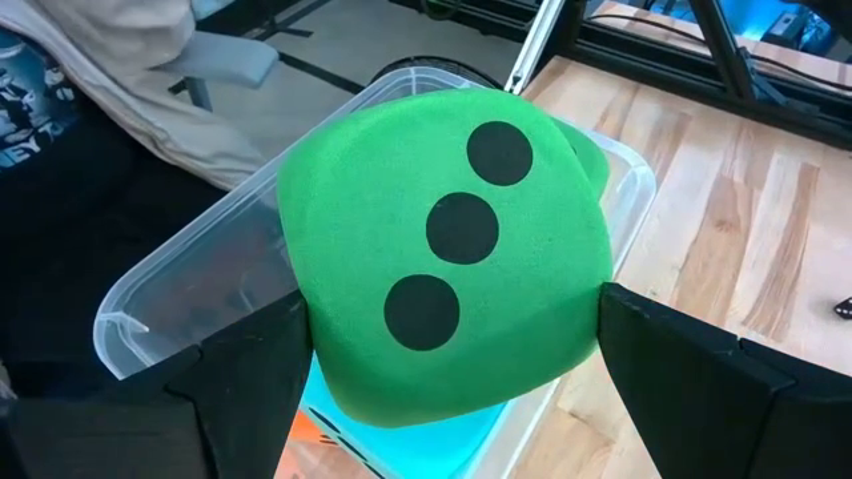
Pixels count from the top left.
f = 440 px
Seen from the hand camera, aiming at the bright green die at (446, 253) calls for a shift up.
